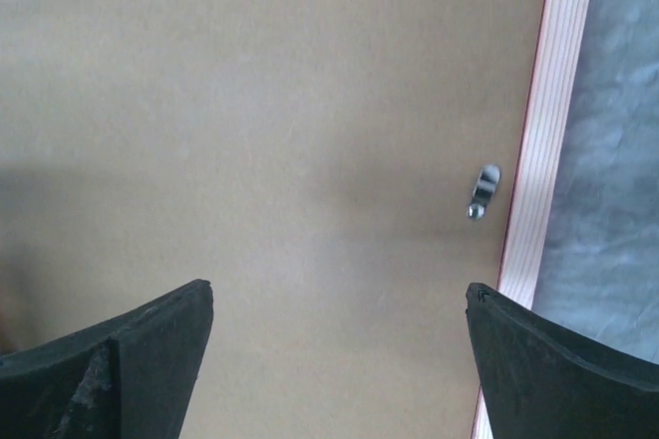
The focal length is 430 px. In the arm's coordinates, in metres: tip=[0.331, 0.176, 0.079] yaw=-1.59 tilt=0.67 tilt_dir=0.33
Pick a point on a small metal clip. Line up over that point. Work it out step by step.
Small metal clip: at (485, 188)
Where the gripper would land: (379, 241)
Error right in the picture ≈ 0.048 m
Error up in the picture ≈ 0.028 m
Picture right, in the arm's axes = (cos(yaw), sin(yaw)) = (cos(-1.59), sin(-1.59)) = (-0.019, -1.000)
Picture up, in the arm's axes = (-sin(yaw), cos(yaw)) = (1.000, -0.019)
Move = error right × picture right + error up × picture up = 0.048 × (-0.019, -1.000) + 0.028 × (1.000, -0.019) = (0.027, -0.049) m
Goal = tip + move = (0.331, 0.176) + (0.027, -0.049) = (0.358, 0.127) m
Distance to move = √(0.027² + (-0.049)²) = 0.056 m
Lined up before moving (within 0.02 m)? 0.056 ≥ 0.02, so no
